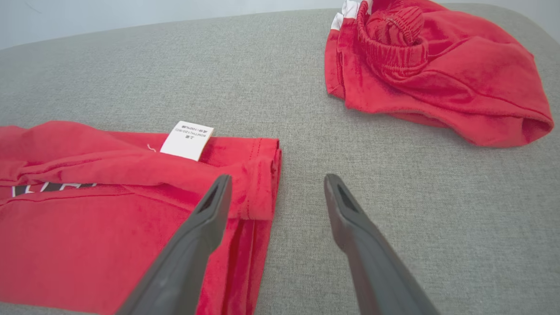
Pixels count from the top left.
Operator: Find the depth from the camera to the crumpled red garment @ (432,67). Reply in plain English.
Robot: Seen from the camera, the crumpled red garment @ (432,67) lies at a depth of 15.6 centimetres.
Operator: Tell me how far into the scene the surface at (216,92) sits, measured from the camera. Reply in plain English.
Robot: The depth at the surface at (216,92) is 22.5 centimetres.
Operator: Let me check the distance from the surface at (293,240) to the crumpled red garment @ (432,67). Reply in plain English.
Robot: distance from the surface at (293,240) to the crumpled red garment @ (432,67) is roughly 15.0 centimetres
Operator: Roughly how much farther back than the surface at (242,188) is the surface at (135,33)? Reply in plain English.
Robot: Relative to the camera, the surface at (135,33) is deeper than the surface at (242,188) by 20.9 centimetres.
